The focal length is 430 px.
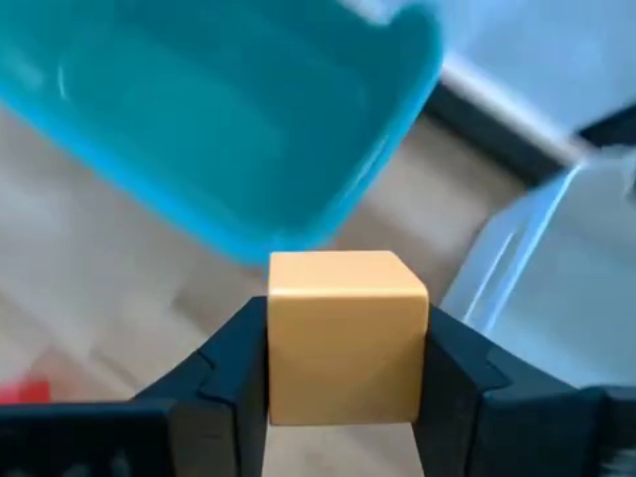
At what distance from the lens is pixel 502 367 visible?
0.228ft

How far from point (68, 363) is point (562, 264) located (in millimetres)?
301

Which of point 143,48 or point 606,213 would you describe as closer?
point 606,213

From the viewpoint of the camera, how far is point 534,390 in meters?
0.063

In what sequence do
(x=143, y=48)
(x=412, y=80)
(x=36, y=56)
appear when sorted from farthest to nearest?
(x=143, y=48) > (x=36, y=56) > (x=412, y=80)

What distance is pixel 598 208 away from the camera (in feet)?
0.764

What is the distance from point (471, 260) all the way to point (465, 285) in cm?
2.1

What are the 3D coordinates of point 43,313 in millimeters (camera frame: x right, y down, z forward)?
(-161, 44, 240)

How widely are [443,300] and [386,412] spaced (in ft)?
0.612

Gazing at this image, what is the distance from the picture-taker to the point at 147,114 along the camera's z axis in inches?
10.04

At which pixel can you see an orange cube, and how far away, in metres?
(346, 337), 0.084 metres

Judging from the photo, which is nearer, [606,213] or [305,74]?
[606,213]

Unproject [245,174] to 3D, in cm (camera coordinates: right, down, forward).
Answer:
(-4.4, -3.9, 25.7)

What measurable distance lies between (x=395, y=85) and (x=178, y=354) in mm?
195

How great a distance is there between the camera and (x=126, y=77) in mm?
256

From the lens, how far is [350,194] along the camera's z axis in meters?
0.193

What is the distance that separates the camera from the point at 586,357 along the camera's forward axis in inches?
10.70

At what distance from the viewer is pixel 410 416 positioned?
0.288ft
